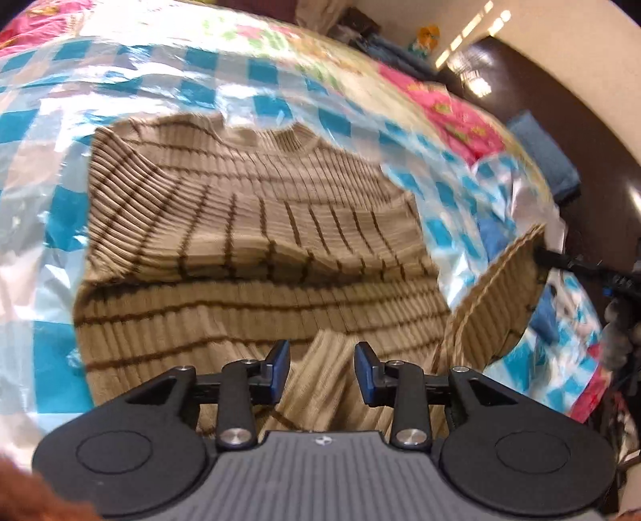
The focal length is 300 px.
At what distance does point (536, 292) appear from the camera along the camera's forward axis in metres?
0.202

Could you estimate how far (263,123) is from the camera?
0.342 m

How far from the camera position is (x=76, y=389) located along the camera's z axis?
0.118 m

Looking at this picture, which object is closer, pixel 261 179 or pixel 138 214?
pixel 138 214

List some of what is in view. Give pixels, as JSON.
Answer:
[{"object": "checked plastic sheet", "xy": [48, 216]}]

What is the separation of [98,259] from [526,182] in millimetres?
1022

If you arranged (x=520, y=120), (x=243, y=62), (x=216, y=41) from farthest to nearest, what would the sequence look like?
(x=520, y=120) → (x=216, y=41) → (x=243, y=62)

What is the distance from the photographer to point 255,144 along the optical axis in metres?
0.298

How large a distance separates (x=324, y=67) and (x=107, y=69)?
543 mm

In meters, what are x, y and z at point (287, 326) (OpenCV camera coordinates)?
(-0.025, 0.034, 0.210)

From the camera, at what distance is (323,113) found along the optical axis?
1.381ft

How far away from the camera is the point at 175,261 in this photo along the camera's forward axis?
0.169 metres

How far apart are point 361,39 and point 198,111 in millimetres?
1736

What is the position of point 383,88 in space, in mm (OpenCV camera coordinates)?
(196, -604, 793)

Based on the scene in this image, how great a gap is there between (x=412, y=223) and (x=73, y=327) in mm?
347

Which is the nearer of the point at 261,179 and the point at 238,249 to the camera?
the point at 238,249

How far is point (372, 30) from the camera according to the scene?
4.777ft

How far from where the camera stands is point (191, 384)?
8.3 centimetres
